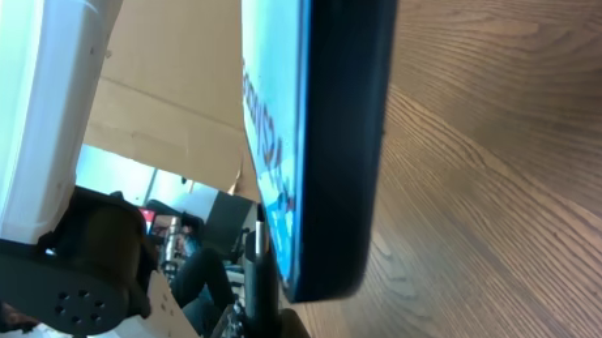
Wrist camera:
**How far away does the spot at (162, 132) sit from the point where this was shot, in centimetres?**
90.4

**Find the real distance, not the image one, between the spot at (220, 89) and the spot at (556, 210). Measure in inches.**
27.4

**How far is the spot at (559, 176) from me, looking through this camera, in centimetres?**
34.4

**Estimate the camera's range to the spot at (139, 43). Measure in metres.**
0.841

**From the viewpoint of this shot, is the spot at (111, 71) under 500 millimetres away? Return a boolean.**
False

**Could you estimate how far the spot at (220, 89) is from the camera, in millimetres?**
891

